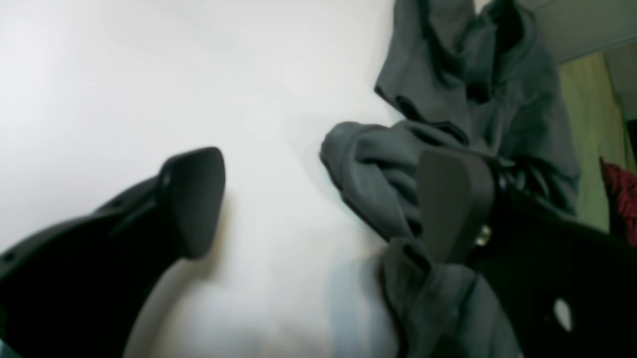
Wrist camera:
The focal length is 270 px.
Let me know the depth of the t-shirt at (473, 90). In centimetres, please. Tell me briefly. From where the picture was taken, the t-shirt at (473, 90) is about 27.5 cm away.
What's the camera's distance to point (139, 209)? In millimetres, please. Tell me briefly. The range from the camera to point (139, 209) is 64 mm.
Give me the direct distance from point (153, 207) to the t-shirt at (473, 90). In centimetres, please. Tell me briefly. The distance separating point (153, 207) and the t-shirt at (473, 90) is roughly 30.1 cm.
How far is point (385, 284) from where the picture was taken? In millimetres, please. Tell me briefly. The z-distance from the camera to point (385, 284) is 180 mm.
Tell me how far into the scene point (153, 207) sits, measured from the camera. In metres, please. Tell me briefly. The distance from the camera to point (153, 207) is 0.067 m.
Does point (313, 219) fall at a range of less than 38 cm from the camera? yes
